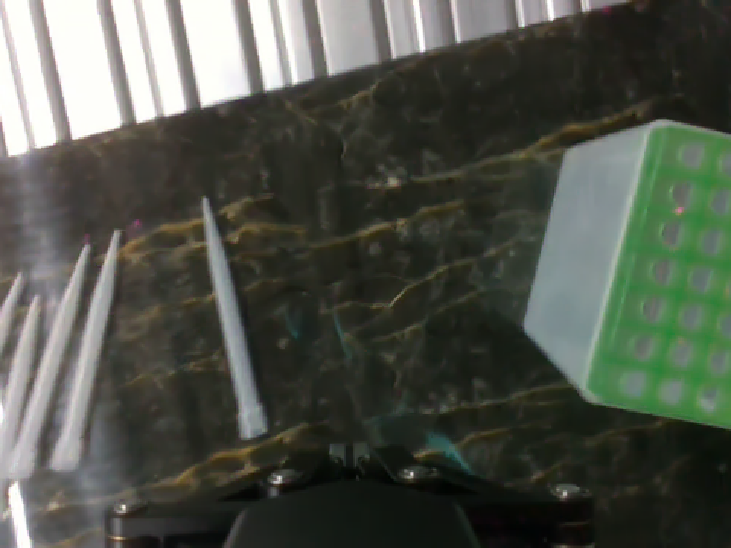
Need the closer of point column 445, row 457 and point column 641, row 226 to the camera.
a. point column 641, row 226
b. point column 445, row 457
a.
Need the closer of point column 361, row 41 and point column 582, row 315 to the camera.
a. point column 361, row 41
b. point column 582, row 315
b.
How far into the scene is point column 35, row 500, counting from the camera?
a. 17 inches
b. 2 inches
c. 8 inches
d. 4 inches
a.
What is the distance between the camera and point column 507, row 207?
a. 34 inches
b. 8 inches
c. 4 inches
d. 17 inches
d.
What's the z-distance of point column 229, row 114 from the camera?
a. 11 inches
b. 16 inches
b.
Straight-line distance, point column 229, row 114 to point column 582, row 315?
a. 9 inches
b. 14 inches
a.
